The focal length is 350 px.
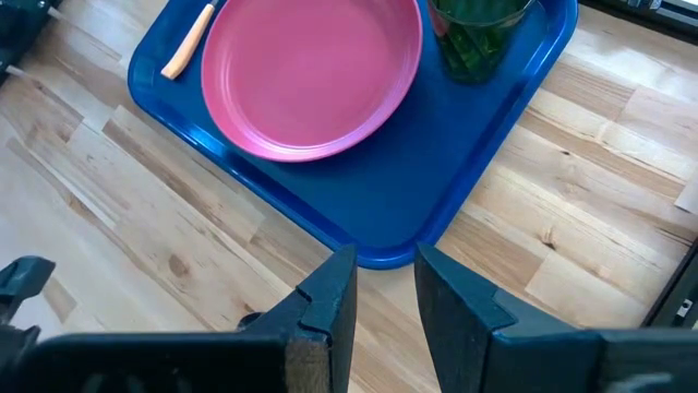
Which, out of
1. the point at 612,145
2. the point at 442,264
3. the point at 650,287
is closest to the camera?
the point at 442,264

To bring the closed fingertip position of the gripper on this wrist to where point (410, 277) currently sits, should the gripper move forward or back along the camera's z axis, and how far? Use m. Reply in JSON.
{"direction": "forward", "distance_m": 0.239}

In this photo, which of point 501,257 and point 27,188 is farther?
point 27,188

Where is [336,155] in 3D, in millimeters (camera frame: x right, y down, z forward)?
(-22, -46, 388)

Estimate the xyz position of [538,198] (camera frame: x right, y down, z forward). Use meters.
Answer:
(0.173, 0.001, 0.334)

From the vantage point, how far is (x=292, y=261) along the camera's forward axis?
0.38 metres

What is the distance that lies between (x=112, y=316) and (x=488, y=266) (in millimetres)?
433

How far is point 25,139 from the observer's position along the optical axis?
0.51 meters

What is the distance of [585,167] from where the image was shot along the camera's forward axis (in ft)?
1.08

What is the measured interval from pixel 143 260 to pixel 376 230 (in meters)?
0.29

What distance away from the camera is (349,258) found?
0.301 feet

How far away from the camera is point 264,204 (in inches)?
15.75

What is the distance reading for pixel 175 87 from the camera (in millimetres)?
458

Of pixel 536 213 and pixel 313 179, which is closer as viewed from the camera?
pixel 536 213

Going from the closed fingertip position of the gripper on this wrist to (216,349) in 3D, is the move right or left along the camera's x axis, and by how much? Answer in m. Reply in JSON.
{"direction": "left", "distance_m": 0.024}

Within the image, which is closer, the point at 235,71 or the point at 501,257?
the point at 501,257

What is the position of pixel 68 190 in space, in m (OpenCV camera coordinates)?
(-0.391, -0.010, 0.472)

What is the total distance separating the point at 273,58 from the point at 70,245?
0.36 metres

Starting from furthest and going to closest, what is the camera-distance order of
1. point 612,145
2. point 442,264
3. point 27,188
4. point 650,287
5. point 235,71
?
point 27,188 > point 235,71 > point 612,145 > point 650,287 > point 442,264

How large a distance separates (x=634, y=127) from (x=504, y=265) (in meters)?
0.18

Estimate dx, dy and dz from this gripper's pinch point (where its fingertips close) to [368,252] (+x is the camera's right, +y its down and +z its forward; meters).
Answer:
(0.001, 0.036, 0.243)

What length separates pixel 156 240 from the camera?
425 mm

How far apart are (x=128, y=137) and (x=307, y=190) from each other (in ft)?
0.89

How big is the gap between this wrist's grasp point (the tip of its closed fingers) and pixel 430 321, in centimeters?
2.5

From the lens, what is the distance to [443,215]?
0.33m

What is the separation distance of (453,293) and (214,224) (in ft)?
1.26

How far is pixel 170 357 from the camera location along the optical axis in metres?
0.03
